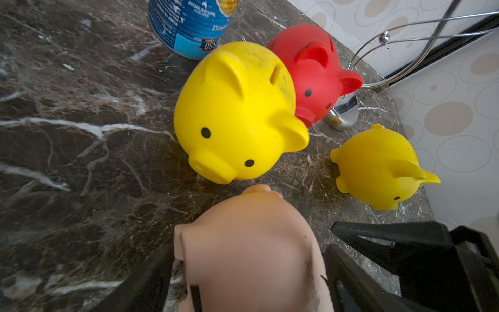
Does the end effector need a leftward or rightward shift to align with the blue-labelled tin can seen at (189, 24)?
Left.

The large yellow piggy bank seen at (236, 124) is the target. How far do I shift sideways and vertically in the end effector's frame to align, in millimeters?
Move 7mm to the left and 54mm up.

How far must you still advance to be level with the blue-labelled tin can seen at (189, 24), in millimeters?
Something like 151mm.

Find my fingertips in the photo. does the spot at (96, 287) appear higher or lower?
The spot at (96, 287) is lower in the photo.

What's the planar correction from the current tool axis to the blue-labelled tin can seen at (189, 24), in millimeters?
The gripper should go 58mm to the left and 119mm up.

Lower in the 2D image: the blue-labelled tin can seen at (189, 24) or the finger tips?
The finger tips are lower in the 2D image.

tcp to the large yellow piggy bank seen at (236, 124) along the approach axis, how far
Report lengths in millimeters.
46mm ahead.

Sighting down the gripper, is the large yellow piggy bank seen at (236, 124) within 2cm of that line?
nope

